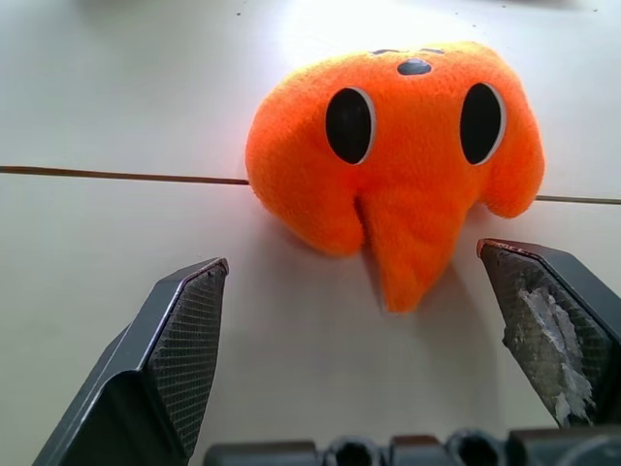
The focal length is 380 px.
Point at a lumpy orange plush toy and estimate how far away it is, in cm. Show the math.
Pixel: (378, 145)
Endpoints: (299, 237), (501, 59)
Apparent size = √((501 - 299)² + (237 - 59)²) = 269 px
True size ≈ 7.9 cm
Distance = focal length × true size / apparent size = 380 × 7.9 / 269 = 11.2 cm
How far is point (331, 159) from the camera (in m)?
0.106
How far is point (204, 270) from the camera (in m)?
0.092
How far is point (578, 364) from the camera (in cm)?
6.6
